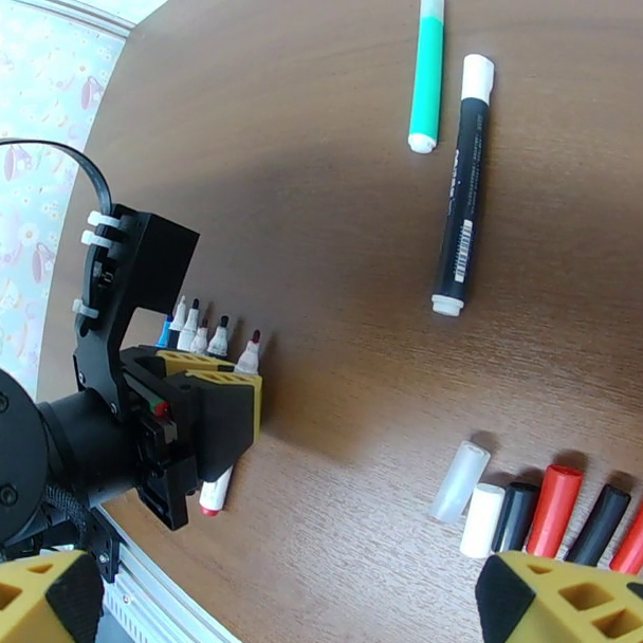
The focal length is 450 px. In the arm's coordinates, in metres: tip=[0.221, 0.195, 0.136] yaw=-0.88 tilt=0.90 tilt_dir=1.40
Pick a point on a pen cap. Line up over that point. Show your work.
Pen cap: at (469, 463)
Spot straight below the gripper: (475, 498)
Gap right in the picture ≈ -0.004 m
Gap up in the picture ≈ 0.015 m
Picture right, in the arm's axes = (cos(yaw), sin(yaw)) = (cos(-0.88), sin(-0.88)) = (0.637, -0.771)
Picture up, in the arm's axes = (-sin(yaw), cos(yaw)) = (0.771, 0.637)
Move = gap right × picture right + gap up × picture up = -0.004 × (0.637, -0.771) + 0.015 × (0.771, 0.637) = (0.009, 0.013) m
Goal = tip + move = (0.221, 0.195) + (0.009, 0.013) = (0.230, 0.208) m
Length of the move = √(0.009² + 0.013²) = 0.016 m
Lined up before moving (within 0.02 m)? 0.016 < 0.02, so yes
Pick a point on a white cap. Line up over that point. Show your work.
White cap: at (477, 70)
Spot straight below the gripper: (475, 498)
Gap right in the picture ≈ 0.033 m
Gap up in the picture ≈ 0.208 m
Picture right, in the arm's axes = (cos(yaw), sin(yaw)) = (cos(-0.88), sin(-0.88)) = (0.637, -0.771)
Picture up, in the arm's axes = (-sin(yaw), cos(yaw)) = (0.771, 0.637)
Move = gap right × picture right + gap up × picture up = 0.033 × (0.637, -0.771) + 0.208 × (0.771, 0.637) = (0.181, 0.107) m
Goal = tip + move = (0.221, 0.195) + (0.181, 0.107) = (0.402, 0.302) m
Length of the move = √(0.181² + 0.107²) = 0.210 m
Lined up before moving (within 0.02 m)? 0.210 ≥ 0.02, so no
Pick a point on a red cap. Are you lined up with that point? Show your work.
Red cap: at (563, 480)
Spot straight below the gripper: (475, 498)
Gap right in the picture ≈ 0.041 m
Gap up in the picture ≈ 0.007 m
Picture right, in the arm's axes = (cos(yaw), sin(yaw)) = (cos(-0.88), sin(-0.88)) = (0.637, -0.771)
Picture up, in the arm's axes = (-sin(yaw), cos(yaw)) = (0.771, 0.637)
Move = gap right × picture right + gap up × picture up = 0.041 × (0.637, -0.771) + 0.007 × (0.771, 0.637) = (0.032, -0.027) m
Goal = tip + move = (0.221, 0.195) + (0.032, -0.027) = (0.253, 0.168) m
Length of the move = √(0.032² + (-0.027)²) = 0.042 m
Lined up (within 0.02 m)? 0.042 ≥ 0.02, so no
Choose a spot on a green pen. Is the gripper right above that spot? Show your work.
Green pen: at (430, 32)
Spot straight below the gripper: (475, 498)
Gap right in the picture ≈ 0.016 m (measured parallel to the ground, though from here the point appears left of the landing spot)
Gap up in the picture ≈ 0.253 m
Picture right, in the arm's axes = (cos(yaw), sin(yaw)) = (cos(-0.88), sin(-0.88)) = (0.637, -0.771)
Picture up, in the arm's axes = (-sin(yaw), cos(yaw)) = (0.771, 0.637)
Move = gap right × picture right + gap up × picture up = 0.016 × (0.637, -0.771) + 0.253 × (0.771, 0.637) = (0.205, 0.149) m
Goal = tip + move = (0.221, 0.195) + (0.205, 0.149) = (0.426, 0.344) m
Length of the move = √(0.205² + 0.149²) = 0.253 m
Lined up (within 0.02 m)? 0.253 ≥ 0.02, so no
